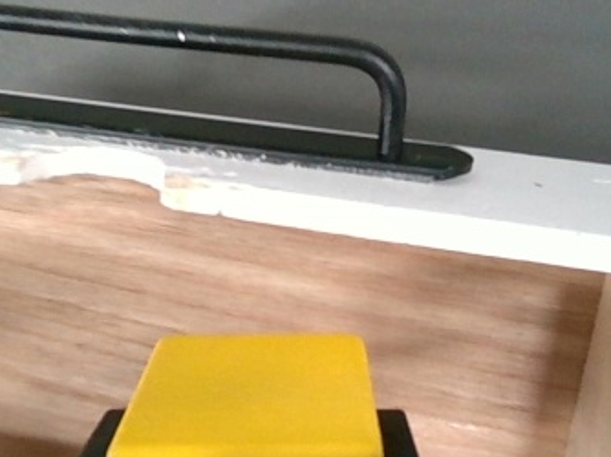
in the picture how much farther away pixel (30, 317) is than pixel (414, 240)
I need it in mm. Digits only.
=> 103
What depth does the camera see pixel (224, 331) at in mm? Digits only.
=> 265
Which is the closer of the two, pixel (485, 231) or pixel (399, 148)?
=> pixel (485, 231)
